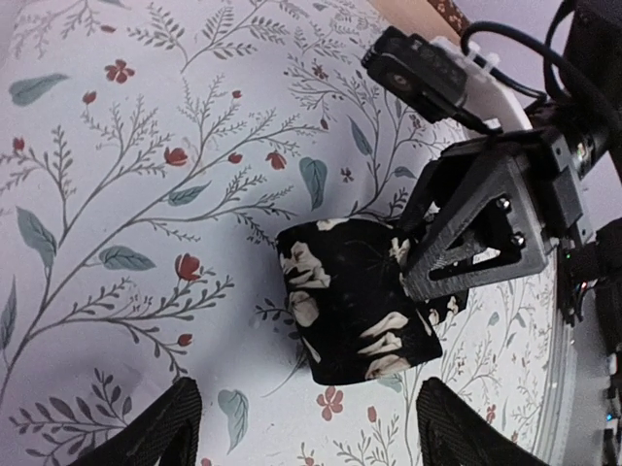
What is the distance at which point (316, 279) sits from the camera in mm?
128

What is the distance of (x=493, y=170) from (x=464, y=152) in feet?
0.12

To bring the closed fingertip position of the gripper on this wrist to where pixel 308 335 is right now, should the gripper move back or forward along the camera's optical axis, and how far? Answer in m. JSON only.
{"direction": "forward", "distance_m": 0.036}

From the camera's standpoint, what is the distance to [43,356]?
89mm

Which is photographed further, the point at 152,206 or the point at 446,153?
the point at 446,153

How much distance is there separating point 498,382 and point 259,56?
31.8 cm

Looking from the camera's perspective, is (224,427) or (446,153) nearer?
(224,427)

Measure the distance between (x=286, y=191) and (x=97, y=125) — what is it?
0.336 ft

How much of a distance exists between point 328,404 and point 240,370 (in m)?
0.05

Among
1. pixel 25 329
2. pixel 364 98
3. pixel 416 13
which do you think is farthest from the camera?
pixel 416 13

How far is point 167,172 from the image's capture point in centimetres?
14.2

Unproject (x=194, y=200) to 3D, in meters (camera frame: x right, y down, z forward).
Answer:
(-0.052, -0.013, 0.145)

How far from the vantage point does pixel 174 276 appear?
129 mm

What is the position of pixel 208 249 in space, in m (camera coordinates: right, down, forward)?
(-0.044, 0.009, 0.141)

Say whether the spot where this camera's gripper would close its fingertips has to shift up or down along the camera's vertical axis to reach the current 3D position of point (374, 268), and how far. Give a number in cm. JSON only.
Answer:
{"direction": "up", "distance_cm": 3.6}

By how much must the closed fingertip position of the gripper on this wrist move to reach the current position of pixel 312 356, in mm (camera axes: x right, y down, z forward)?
(1, 1, 37)

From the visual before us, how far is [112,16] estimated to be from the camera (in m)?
0.15

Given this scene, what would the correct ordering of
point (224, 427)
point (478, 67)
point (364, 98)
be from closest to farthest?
point (224, 427), point (478, 67), point (364, 98)

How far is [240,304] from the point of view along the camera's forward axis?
14.1 cm

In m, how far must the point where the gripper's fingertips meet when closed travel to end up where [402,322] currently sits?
0.05

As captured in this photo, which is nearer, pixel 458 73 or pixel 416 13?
pixel 458 73

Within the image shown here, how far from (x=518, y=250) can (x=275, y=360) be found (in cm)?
12.9

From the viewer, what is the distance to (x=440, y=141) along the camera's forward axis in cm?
29.9

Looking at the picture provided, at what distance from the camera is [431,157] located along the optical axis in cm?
27.7

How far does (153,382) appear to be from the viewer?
0.11m

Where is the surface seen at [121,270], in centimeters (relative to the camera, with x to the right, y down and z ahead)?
(-7.4, 1.7, 11.8)

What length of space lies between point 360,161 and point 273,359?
0.455ft
